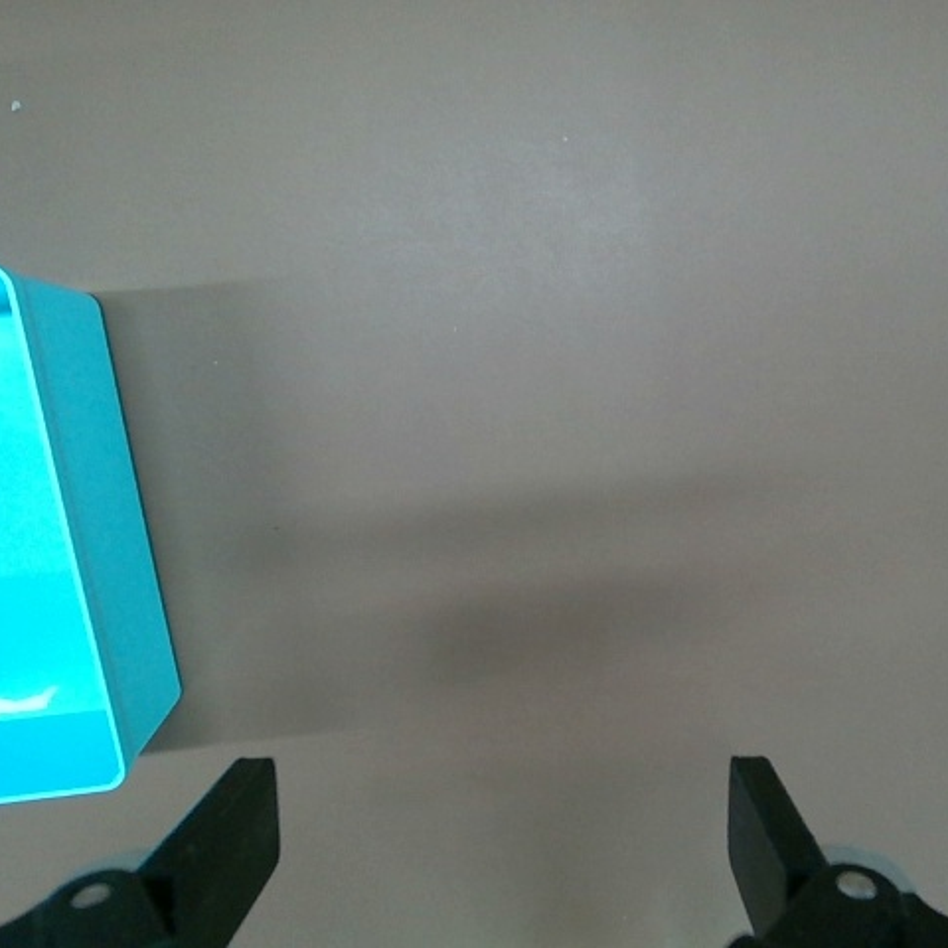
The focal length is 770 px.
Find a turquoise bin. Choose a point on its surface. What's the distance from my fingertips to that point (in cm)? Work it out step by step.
Where the fingertips would meet: pixel (507, 771), depth ≈ 16.4 cm
Turquoise bin: pixel (46, 666), depth ≈ 56.7 cm
Ahead = object depth - fingertip depth = 56.7 - 16.4 = 40.3 cm
Right of the fingertips ≈ -37.0 cm
Down from the fingertips ≈ 7.5 cm
Total distance = √(ahead² + right² + down²) = √(40.3² + (-37.0)² + 7.5²) = 55.2 cm
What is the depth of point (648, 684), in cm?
57.9
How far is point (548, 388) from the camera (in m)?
0.533
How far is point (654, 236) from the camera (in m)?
0.515
